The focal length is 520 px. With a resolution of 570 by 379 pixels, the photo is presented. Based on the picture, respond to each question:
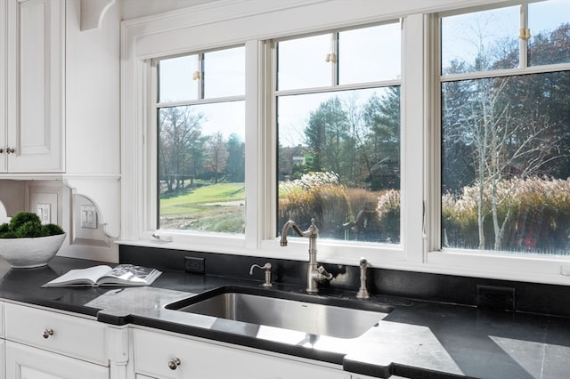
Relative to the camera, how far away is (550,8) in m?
1.66

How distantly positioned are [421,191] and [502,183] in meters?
0.26

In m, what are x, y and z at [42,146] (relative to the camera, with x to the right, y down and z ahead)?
(-1.08, -0.19, 2.33)

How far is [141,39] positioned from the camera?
249 cm

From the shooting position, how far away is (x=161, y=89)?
8.32 feet

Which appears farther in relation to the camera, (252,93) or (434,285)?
(252,93)

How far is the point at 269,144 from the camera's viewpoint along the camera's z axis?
7.18ft

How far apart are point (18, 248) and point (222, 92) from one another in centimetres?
119

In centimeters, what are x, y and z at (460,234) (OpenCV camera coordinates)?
(61, 16, 181)

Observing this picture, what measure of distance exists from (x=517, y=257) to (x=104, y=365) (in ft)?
4.54

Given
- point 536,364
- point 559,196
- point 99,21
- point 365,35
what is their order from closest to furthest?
point 536,364 < point 559,196 < point 365,35 < point 99,21

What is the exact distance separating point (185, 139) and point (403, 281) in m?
1.22

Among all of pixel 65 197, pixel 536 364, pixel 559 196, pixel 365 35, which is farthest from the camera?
pixel 65 197

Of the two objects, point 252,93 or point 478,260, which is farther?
point 252,93

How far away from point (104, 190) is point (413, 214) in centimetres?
147

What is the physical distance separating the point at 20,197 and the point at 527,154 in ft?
8.41

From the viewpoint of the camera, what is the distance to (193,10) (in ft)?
7.54

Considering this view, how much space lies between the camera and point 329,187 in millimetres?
2066

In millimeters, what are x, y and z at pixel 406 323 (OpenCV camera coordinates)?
(358, 394, 1537)

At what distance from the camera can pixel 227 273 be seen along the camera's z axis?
88.2 inches

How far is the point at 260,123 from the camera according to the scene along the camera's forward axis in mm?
2172

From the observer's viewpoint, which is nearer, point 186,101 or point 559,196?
point 559,196

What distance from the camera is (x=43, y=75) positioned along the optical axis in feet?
7.59
